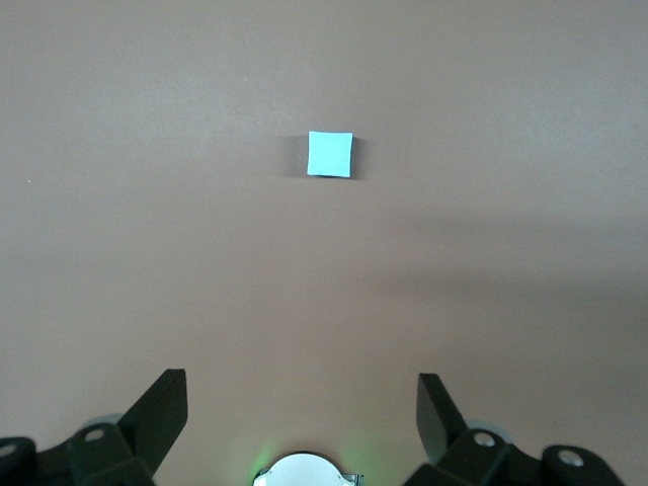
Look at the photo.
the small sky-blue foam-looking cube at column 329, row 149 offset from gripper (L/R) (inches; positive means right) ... +0.5
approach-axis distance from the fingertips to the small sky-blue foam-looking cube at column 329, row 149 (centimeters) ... 39.5
